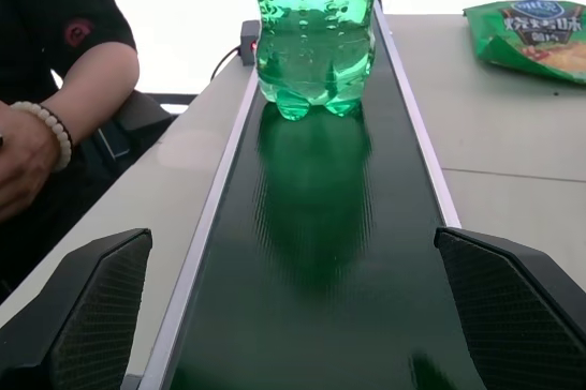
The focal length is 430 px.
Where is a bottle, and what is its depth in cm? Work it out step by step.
Location: (319, 29)
Edges: (261, 31), (370, 31)
Span in pixels = 370 - 261 = 109 px
True span ≈ 5.9 cm
Distance from the camera = focal length · true span / span in pixels = 430 · 5.9 / 109 = 23.3 cm
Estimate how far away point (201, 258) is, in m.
0.144
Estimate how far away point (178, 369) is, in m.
0.112
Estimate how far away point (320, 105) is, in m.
0.231
